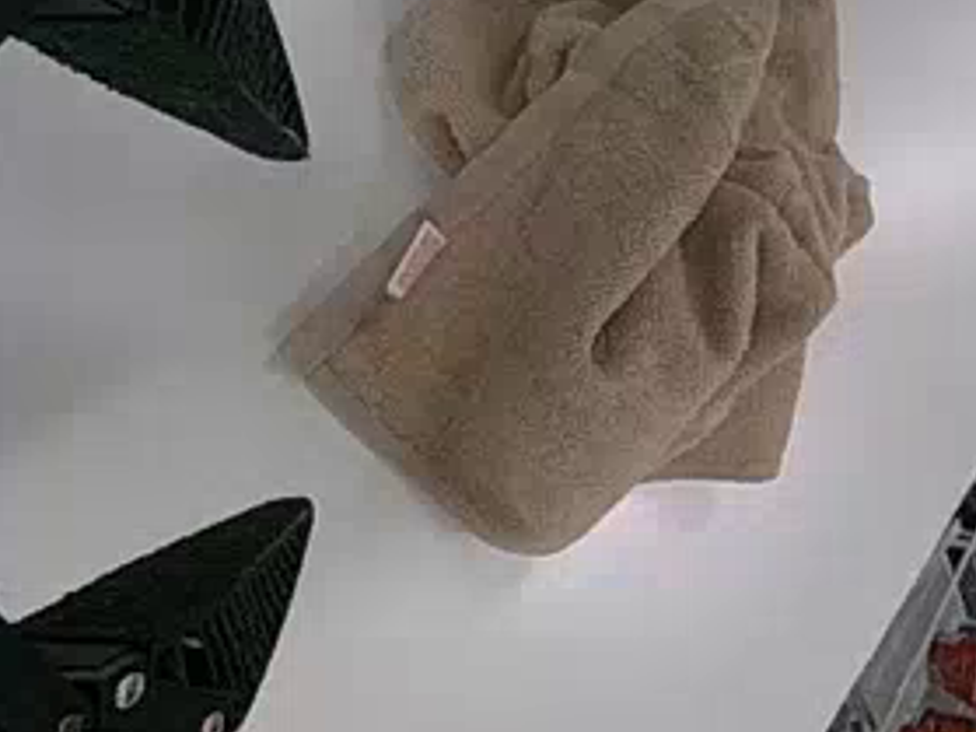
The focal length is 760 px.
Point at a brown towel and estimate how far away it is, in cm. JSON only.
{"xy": [550, 351], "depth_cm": 23.8}
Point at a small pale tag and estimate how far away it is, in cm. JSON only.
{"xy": [428, 243], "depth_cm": 26.2}
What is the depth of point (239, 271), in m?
0.239
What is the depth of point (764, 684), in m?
0.423
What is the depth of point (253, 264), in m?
0.242
